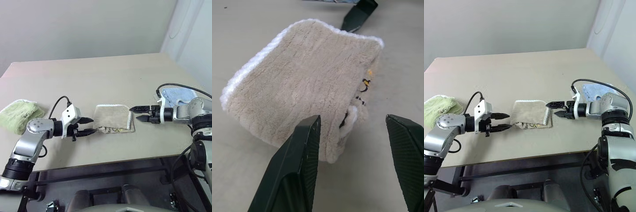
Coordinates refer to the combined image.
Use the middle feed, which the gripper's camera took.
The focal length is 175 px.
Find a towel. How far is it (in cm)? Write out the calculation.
Location: (306, 83)
Edge pixels: (243, 65), (365, 104)
Apparent size = sqrt((365 - 243)**2 + (104 - 65)**2) = 128 px
Actual size ~ 11.2 cm
Depth = focal length * actual size / apparent size = 175 * 11.2 / 128 = 15.3 cm
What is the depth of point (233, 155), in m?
0.152
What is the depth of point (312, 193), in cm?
7.4
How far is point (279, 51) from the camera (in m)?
0.169
